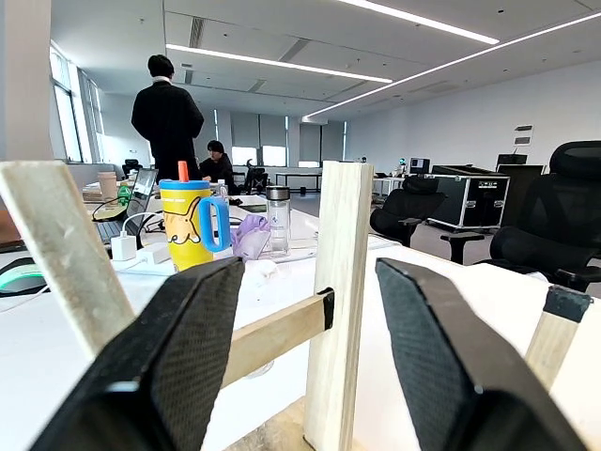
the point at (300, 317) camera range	17.9 centimetres
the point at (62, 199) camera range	8.8 centimetres
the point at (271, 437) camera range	22.6 centimetres
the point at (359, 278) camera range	19.5 centimetres
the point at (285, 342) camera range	17.1 centimetres
